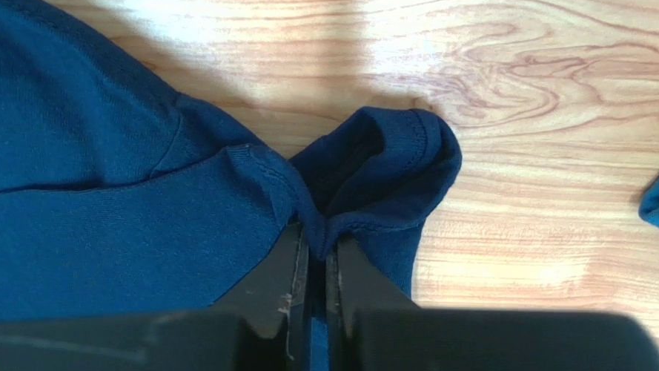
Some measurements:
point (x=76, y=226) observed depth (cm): 16.4
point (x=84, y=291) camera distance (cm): 18.0
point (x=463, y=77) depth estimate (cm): 14.7
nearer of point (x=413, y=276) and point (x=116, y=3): point (x=116, y=3)
